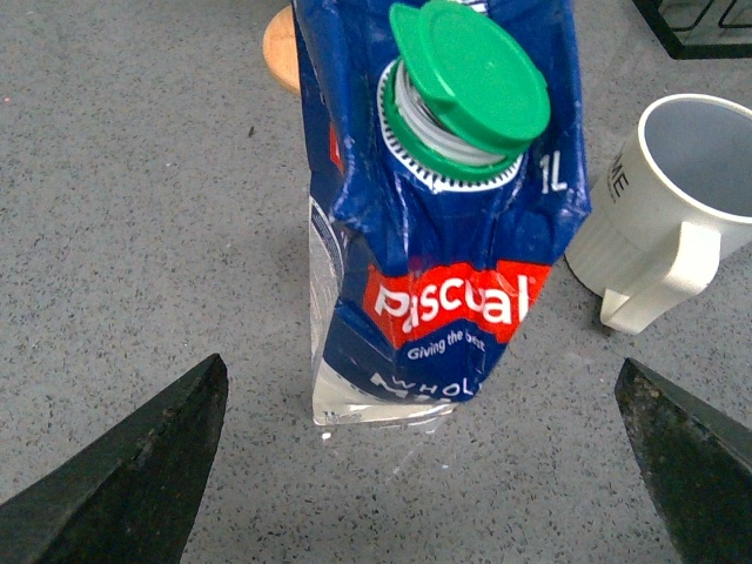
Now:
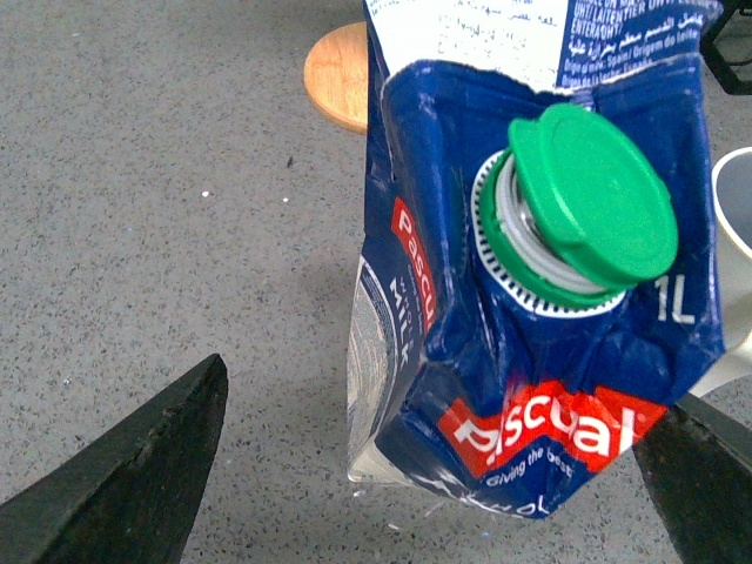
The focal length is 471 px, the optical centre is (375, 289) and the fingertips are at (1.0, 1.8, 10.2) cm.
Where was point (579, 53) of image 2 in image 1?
out of view
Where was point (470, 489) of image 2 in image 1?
[396, 366]
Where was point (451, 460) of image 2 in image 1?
[377, 339]
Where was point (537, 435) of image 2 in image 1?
[455, 317]
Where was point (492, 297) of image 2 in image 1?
[394, 173]
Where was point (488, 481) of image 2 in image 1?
[409, 353]
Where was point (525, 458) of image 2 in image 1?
[445, 337]
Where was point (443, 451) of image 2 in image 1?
[370, 333]
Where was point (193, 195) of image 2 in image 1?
[156, 166]
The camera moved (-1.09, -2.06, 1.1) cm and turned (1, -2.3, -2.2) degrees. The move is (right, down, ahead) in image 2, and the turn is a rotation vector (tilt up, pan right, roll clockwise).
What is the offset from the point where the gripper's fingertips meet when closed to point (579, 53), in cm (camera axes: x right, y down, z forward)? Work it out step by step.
Same point in image 1: out of view, so can't triangulate
Estimated depth ~ 8.5 cm
Right of the camera = (x - centre x) * depth / focal length = (579 - 375) * 8.5 / 471 = 3.7 cm
Down from the camera = (y - centre y) * depth / focal length = (53 - 289) * 8.5 / 471 = -4.3 cm
Offset = (right, down, depth) - fingertips = (3.7, -4.3, 8.5) - (1.0, 1.8, 10.2) = (2.7, -6.1, -1.7) cm
Between the fingers? no
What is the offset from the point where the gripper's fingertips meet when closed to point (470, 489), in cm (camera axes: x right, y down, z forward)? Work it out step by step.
Same point in image 1: (396, 366)
Lens distortion: small
Without the rotation = (396, 366) rotated by (-1, 2.3, 2.2) degrees = (412, 376)
Parallax in y = 376 - 489 = -113 px
Pixels from centre = 376 - 289 = 87 px
Depth = (focal length * move down - pixels from centre * move ahead) / parallax = (471 * (-2.06) - 87 * 1.1) / (-113) = (-970.26 - 95.7) / (-113) = -1065.96 / (-113) = 9.4 cm
Right of the camera = (x - centre x) * depth / focal length = (470 - 375) * 9.4 / 471 = 1.9 cm
Down from the camera = (y - centre y) * depth / focal length = (489 - 289) * 9.4 / 471 = 4.0 cm
Offset = (right, down, depth) - fingertips = (1.9, 4.0, 9.4) - (1.0, 1.8, 10.2) = (0.9, 2.2, -0.8) cm
Between the fingers? maybe
